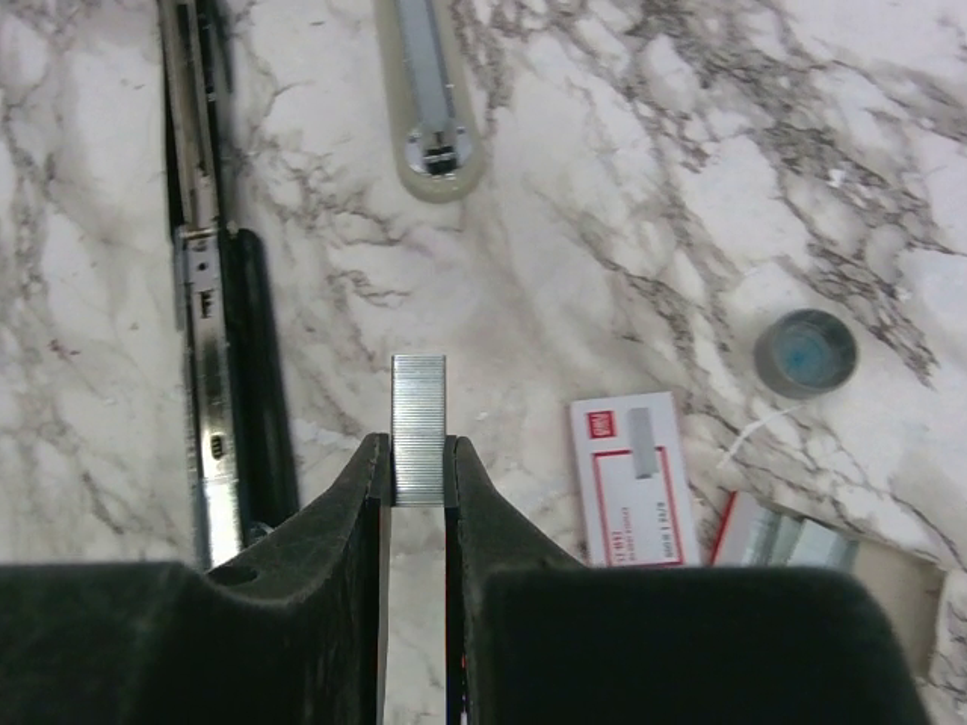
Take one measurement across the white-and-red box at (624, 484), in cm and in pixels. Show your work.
True size ~ 3.8 cm
Edges: (581, 490), (684, 476)
Apparent size = sqrt((684 - 581)**2 + (490 - 476)**2) = 104 px
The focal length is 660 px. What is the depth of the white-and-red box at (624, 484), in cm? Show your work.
Depth = focal length * true size / apparent size = 660 * 3.8 / 104 = 24.1 cm
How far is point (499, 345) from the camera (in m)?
0.265
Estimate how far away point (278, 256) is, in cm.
28.1
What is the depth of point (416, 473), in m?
0.150
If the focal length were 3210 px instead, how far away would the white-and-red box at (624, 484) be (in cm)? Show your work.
Depth = focal length * true size / apparent size = 3210 * 3.8 / 104 = 117.3 cm
